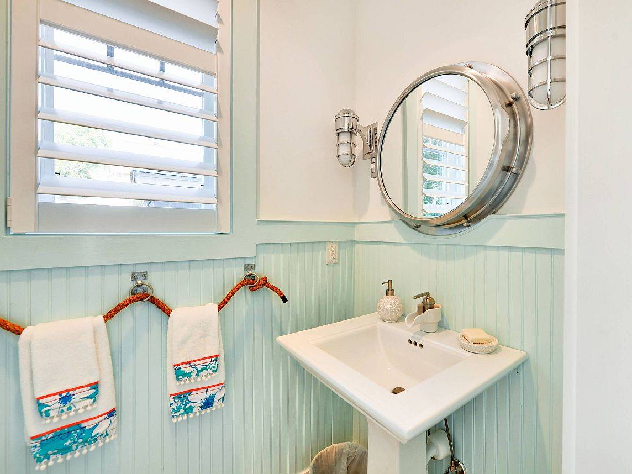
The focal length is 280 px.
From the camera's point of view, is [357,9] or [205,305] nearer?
[205,305]

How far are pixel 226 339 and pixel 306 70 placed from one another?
3.77 feet

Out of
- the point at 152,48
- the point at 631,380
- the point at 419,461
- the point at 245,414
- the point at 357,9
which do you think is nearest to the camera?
the point at 631,380

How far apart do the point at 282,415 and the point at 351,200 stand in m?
0.99

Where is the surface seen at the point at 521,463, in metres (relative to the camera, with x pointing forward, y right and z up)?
(0.83, 0.61, -0.67)

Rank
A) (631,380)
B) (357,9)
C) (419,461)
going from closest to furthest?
(631,380) < (419,461) < (357,9)

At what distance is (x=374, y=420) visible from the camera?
0.61m

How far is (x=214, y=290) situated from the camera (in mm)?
1003

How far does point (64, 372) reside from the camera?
0.73 m

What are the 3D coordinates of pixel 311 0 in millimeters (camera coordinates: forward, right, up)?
(1237, -21, 1032)

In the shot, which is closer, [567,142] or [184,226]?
[567,142]

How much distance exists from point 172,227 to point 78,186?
0.26 meters

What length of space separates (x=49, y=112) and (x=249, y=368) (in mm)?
999

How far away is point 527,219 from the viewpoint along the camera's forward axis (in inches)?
31.7

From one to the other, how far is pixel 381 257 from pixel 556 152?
2.28ft

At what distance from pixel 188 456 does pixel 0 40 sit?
1.30 meters

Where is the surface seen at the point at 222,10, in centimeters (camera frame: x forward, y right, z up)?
(99, -33, 79)

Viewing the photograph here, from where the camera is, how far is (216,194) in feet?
3.27

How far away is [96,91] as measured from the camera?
0.80m

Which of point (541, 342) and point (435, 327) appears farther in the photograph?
point (435, 327)

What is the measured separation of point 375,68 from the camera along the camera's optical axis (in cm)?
129

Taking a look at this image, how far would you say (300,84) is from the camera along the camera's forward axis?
3.99 ft

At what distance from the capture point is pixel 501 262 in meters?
0.87
